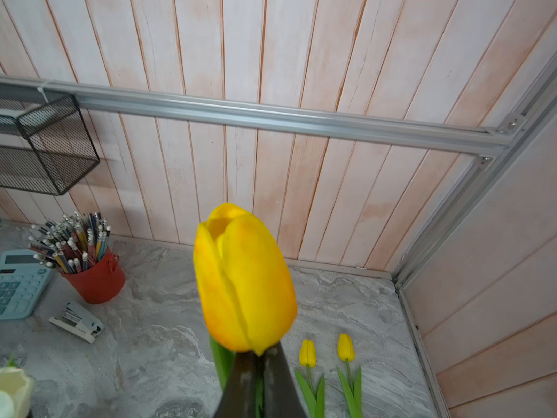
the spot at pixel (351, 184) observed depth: 50.3 centimetres
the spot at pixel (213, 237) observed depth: 7.8 centimetres
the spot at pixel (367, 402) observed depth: 45.1 centimetres
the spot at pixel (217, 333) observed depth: 7.3 centimetres
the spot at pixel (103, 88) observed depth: 39.5 centimetres
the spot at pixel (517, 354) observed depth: 39.0 centimetres
